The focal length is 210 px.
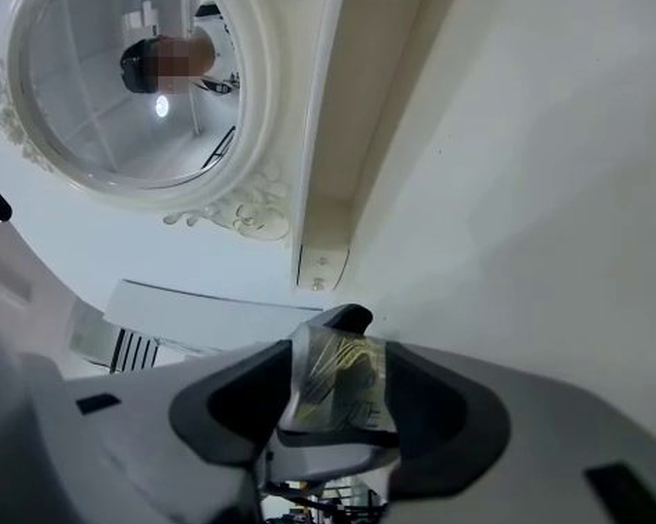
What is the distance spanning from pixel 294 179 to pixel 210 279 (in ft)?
2.33

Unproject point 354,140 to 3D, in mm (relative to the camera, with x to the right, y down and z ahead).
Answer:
(39, -179, 277)

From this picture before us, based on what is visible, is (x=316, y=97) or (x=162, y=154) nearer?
(x=316, y=97)

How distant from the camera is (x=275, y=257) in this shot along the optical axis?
66.5 cm

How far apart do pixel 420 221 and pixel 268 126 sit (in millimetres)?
239

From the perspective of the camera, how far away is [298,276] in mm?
387

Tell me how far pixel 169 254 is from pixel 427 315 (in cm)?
85.7

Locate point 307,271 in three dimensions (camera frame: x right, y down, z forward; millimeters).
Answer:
(-37, 17, 378)

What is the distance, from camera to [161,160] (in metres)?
0.34

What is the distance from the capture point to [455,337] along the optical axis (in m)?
0.10

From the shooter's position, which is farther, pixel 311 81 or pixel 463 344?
pixel 311 81

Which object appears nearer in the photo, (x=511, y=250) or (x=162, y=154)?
(x=511, y=250)

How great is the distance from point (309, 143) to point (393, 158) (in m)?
0.09

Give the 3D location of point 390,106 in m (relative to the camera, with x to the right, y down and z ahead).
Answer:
(0.075, -0.185, 0.203)

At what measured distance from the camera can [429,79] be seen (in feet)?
0.40

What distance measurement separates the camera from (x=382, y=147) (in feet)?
0.76

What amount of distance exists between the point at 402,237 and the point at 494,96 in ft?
0.40

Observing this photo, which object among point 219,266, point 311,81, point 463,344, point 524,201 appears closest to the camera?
point 524,201

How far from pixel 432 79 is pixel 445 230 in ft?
0.42

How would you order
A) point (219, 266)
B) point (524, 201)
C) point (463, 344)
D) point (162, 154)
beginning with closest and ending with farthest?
point (524, 201) < point (463, 344) < point (162, 154) < point (219, 266)

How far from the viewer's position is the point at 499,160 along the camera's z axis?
0.237 ft

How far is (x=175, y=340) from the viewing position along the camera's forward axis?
0.92 m

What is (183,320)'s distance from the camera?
0.97 metres
